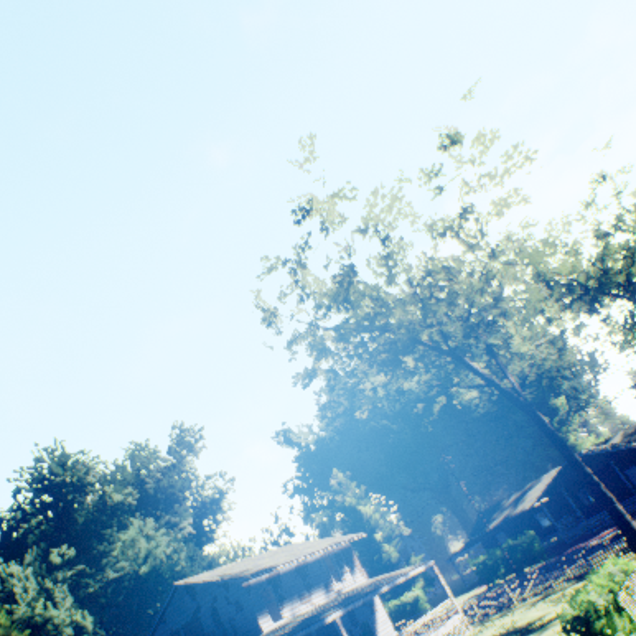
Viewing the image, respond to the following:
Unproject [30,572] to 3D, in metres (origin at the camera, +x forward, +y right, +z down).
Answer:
(36.91, -22.12, 19.65)

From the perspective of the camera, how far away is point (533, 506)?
55.3 meters

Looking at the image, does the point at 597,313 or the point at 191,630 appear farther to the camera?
the point at 597,313

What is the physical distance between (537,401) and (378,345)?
54.7 metres

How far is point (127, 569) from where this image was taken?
1514 inches

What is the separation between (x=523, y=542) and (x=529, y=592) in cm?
1776

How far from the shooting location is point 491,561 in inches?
1785

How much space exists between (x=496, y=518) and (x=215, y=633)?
40.1m

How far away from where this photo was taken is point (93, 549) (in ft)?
143

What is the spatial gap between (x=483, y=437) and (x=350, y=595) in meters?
53.7

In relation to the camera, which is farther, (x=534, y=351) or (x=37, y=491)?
(x=37, y=491)

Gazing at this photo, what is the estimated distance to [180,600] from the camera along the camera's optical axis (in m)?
29.8

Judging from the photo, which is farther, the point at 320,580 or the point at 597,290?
the point at 597,290

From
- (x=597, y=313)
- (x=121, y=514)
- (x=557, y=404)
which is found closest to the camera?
(x=121, y=514)

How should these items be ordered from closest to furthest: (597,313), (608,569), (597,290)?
(608,569) < (597,290) < (597,313)

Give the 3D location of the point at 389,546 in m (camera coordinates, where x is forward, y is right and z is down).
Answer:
(57.59, 8.16, 26.55)

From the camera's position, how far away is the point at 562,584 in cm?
2777

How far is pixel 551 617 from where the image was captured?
21.9m

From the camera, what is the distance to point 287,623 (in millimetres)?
25297

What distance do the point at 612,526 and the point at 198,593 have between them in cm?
3486

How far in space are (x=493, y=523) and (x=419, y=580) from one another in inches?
414

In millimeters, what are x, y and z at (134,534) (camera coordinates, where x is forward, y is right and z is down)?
(37098, -13921, 16520)

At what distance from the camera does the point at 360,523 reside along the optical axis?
191 feet
